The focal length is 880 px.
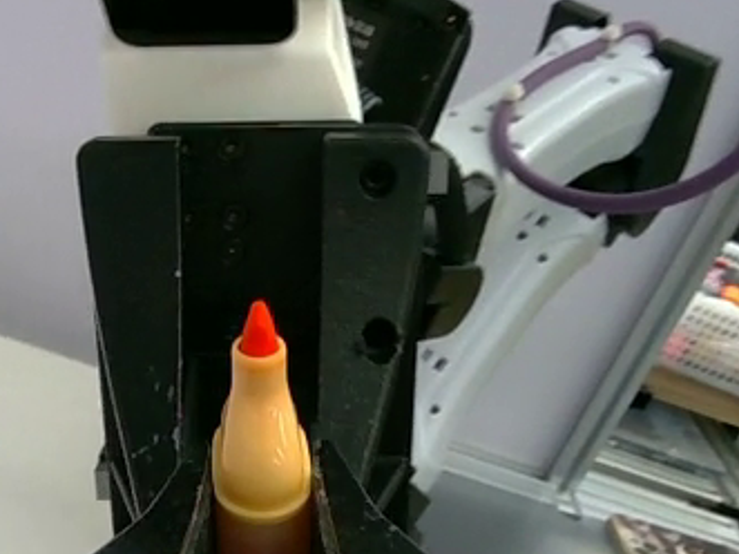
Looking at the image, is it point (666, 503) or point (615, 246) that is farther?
point (666, 503)

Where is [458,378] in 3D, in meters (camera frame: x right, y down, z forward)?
(0.051, 0.060, 0.515)

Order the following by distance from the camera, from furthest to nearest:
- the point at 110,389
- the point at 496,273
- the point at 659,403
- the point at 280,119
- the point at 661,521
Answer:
the point at 659,403
the point at 661,521
the point at 496,273
the point at 280,119
the point at 110,389

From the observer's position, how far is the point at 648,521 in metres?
0.88

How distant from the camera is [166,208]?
0.18 meters

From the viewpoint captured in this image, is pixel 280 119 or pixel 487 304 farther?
pixel 487 304

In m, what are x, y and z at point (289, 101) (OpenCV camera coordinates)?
(-0.018, -0.039, 0.198)

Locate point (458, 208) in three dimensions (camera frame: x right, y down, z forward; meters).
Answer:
(0.032, -0.024, 0.331)

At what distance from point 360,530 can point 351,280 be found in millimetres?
84

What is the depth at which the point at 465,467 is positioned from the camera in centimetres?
84.4

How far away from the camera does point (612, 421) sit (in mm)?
849

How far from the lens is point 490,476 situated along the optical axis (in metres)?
0.85

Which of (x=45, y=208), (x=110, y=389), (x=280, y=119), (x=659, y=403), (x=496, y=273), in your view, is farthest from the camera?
(x=659, y=403)

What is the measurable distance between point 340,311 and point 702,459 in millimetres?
990

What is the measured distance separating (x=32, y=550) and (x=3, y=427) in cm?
13.4

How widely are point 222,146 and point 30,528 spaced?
1.513ft

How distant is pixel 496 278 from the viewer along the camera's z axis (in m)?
0.52

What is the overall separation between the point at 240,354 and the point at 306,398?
6.8cm

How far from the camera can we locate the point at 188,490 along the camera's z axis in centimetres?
11.5

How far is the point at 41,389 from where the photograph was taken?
704mm

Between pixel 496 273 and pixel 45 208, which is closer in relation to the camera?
pixel 496 273

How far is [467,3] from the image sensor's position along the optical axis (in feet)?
2.38

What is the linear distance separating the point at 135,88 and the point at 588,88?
11.74 inches
